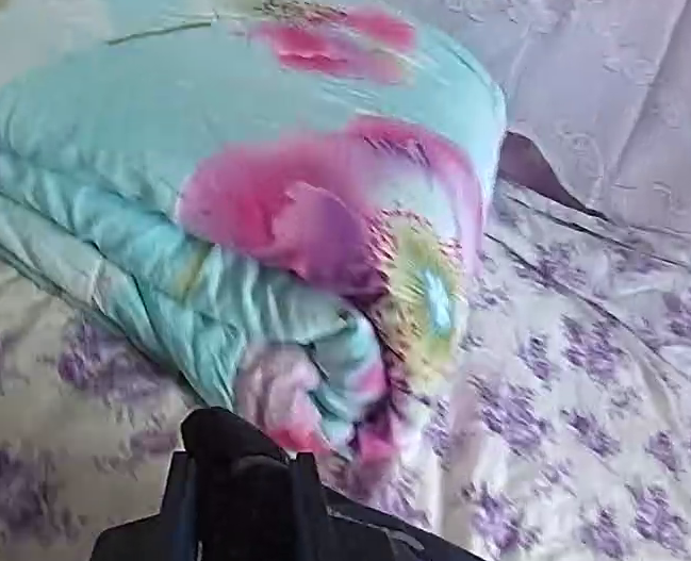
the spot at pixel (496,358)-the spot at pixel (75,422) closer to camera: the spot at pixel (75,422)
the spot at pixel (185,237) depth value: 312 millimetres
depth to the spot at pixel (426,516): 344 millimetres
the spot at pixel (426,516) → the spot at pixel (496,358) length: 179 millimetres
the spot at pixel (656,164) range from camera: 634 millimetres
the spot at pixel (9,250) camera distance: 314 millimetres
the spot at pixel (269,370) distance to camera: 313 millimetres
